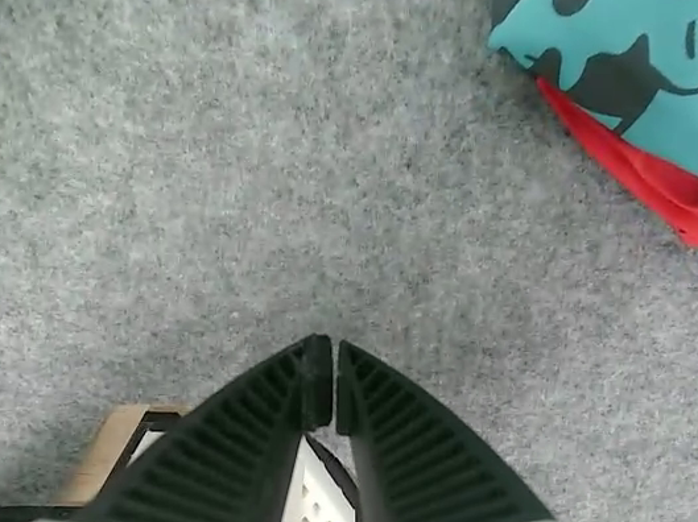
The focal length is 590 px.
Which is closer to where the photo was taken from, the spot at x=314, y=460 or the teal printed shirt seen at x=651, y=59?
teal printed shirt seen at x=651, y=59

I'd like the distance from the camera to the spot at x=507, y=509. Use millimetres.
83

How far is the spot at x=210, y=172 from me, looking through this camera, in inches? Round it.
8

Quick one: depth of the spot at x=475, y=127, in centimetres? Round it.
20

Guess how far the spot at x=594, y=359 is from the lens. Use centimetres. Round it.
24

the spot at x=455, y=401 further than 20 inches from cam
no

